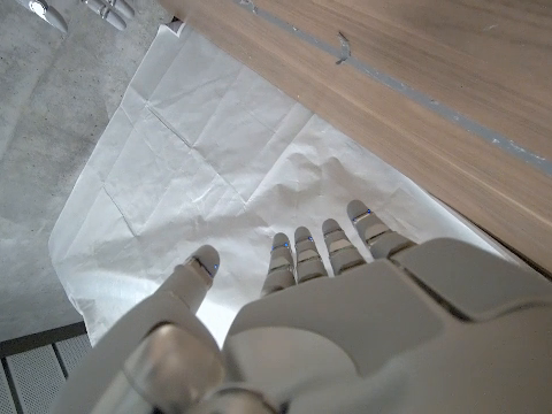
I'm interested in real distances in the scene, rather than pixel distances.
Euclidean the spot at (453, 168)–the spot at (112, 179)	36.5 in
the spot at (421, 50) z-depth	8.2 in
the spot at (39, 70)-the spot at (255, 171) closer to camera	The spot at (255, 171)
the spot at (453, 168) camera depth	13.2 in
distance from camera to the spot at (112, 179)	33.0 in
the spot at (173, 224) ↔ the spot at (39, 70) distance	23.4 in
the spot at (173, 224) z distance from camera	26.1 in
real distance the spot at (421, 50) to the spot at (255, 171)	16.5 in
